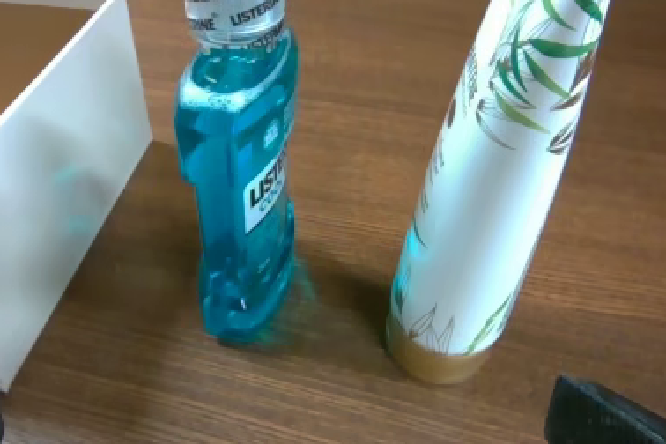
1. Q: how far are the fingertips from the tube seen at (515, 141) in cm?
about 11.3 centimetres
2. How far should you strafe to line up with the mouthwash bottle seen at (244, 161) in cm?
left 1.6 centimetres
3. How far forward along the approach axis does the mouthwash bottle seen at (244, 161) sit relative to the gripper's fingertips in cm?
about 11.2 centimetres
